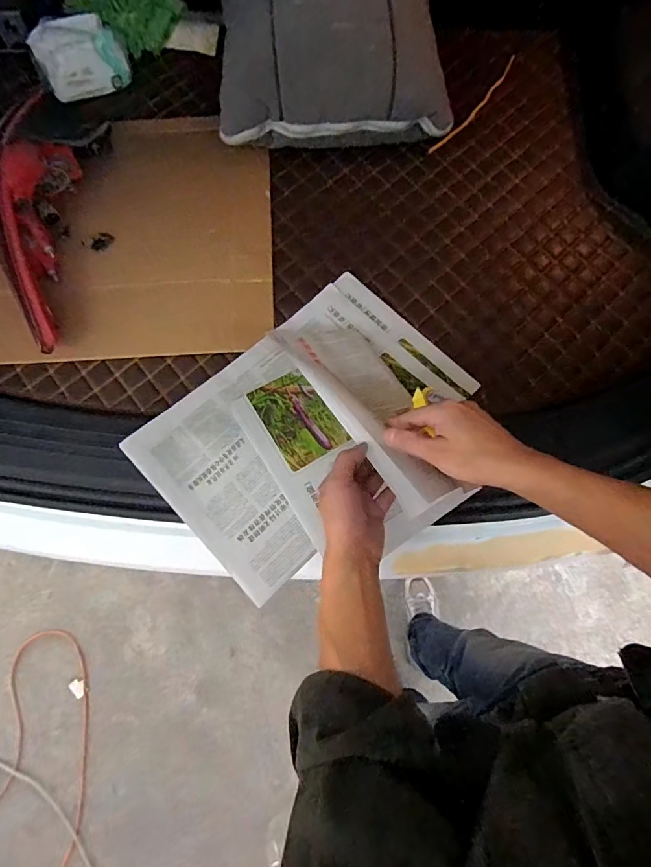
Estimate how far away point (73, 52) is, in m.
0.705
